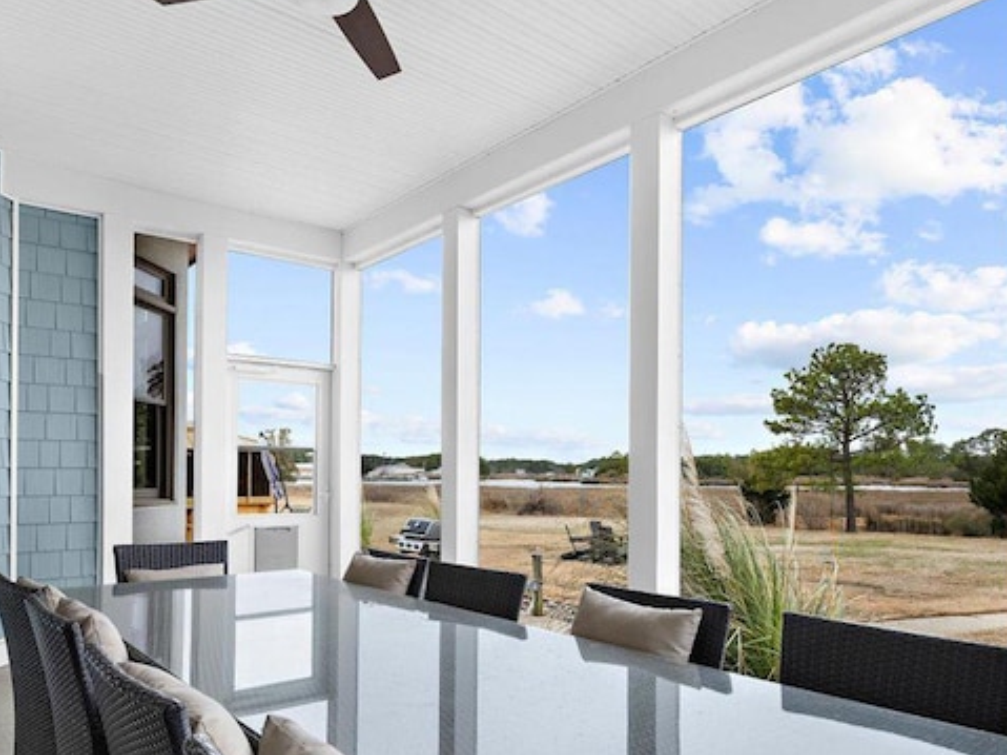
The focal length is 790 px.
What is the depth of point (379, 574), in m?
3.426
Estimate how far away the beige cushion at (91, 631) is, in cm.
201.2
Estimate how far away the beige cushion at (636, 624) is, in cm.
228.3
